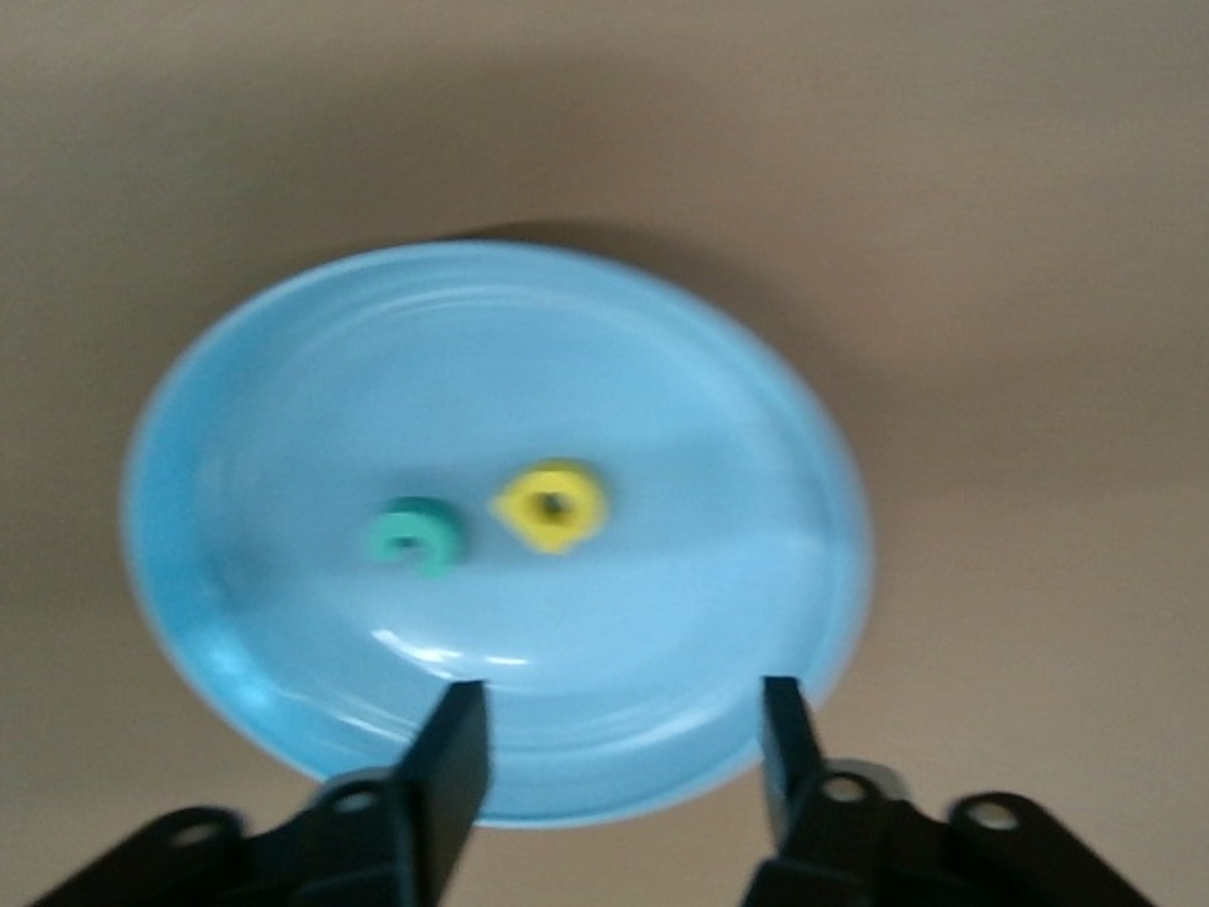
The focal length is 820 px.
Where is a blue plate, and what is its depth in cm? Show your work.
Pixel: (426, 371)
Opposite edges: (138, 430), (860, 627)
Size in the image = √((860 − 138)² + (627 − 430)²) = 748 px
Actual size ≈ 20.0 cm
Depth = focal length × actual size / size in the image = 820 × 20.0 / 748 = 21.9 cm
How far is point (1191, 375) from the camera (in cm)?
22.3
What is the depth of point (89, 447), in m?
0.227
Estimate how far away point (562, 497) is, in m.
0.228
